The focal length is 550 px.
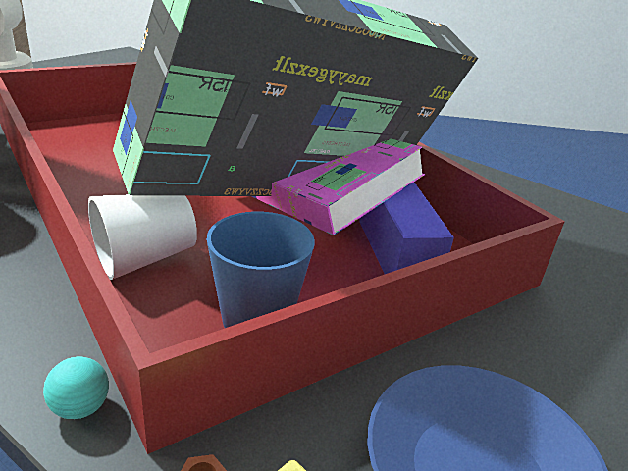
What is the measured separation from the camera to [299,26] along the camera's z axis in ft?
1.357

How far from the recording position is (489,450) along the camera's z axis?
14.57 inches

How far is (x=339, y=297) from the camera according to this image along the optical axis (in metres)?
0.381

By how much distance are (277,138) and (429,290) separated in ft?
0.629

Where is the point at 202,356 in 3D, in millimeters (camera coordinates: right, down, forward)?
(-67, 73, 332)

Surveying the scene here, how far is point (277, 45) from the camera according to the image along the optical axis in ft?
1.373

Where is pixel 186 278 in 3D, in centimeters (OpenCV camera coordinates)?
(-11.6, 3.9, 50.1)

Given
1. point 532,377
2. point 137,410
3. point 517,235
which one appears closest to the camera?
point 137,410

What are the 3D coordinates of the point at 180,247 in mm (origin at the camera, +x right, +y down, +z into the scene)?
(-121, 11, 496)

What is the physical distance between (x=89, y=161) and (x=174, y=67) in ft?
1.121

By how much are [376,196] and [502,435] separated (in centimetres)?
23.8

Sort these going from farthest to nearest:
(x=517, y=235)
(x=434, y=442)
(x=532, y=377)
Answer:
(x=517, y=235), (x=532, y=377), (x=434, y=442)

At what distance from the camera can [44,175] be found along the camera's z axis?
1.613 ft

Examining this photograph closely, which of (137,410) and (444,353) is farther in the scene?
(444,353)

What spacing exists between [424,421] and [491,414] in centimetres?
5.1

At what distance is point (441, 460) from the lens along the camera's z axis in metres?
0.360

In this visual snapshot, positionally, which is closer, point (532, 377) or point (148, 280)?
point (532, 377)

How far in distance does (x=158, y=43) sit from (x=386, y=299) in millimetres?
255

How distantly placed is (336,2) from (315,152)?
0.456 ft

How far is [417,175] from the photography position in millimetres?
555

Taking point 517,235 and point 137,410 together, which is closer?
point 137,410

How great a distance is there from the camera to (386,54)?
0.475 m

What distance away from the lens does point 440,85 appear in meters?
0.540
